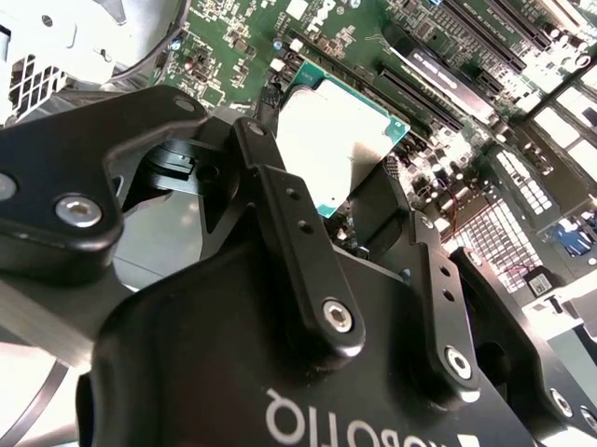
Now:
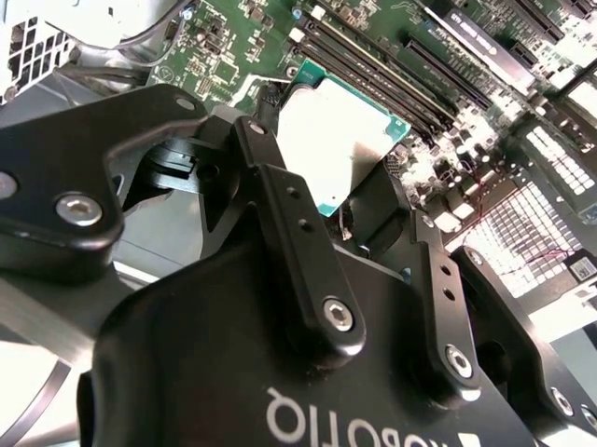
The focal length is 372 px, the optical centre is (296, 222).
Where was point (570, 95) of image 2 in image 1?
[535, 118]
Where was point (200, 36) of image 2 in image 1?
[187, 65]
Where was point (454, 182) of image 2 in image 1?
[431, 197]
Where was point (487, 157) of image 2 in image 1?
[461, 175]
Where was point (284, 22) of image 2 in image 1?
[266, 52]
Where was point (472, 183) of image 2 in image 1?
[448, 199]
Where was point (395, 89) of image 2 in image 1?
hidden
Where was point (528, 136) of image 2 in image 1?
[498, 156]
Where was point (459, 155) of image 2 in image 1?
[435, 173]
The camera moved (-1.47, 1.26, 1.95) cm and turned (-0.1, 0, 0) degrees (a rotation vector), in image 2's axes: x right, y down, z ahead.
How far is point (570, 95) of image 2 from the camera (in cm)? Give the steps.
In image 1: (535, 118)
Lens distortion: small
Corrected for the turn = (535, 118) rotated by (0.1, 0, 0) degrees = (535, 117)
Disparity in x = 535 − 570 = -35 px
Pixels from centre = 535 − 296 = 239 px
Depth = (focal length × move right − pixels from centre × move ahead) / disparity = (372 × (-1.47) − 239 × 1.95) / (-35) = (-546.84 − 466.05) / (-35) = -1012.89 / (-35) = 28.9 cm
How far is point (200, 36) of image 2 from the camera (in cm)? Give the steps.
In image 1: (187, 65)
Lens distortion: small
Corrected for the turn = (187, 65) rotated by (0.1, 0, 0) degrees = (187, 64)
Disparity in y = 64 − 36 = 28 px
Pixels from centre = 64 − 222 = -158 px
Depth = (focal length × move down − pixels from centre × move ahead) / disparity = (372 × 1.26 − (-158) × 1.95) / 28 = (468.72 − (-308.1)) / 28 = 776.82 / 28 = 27.7 cm
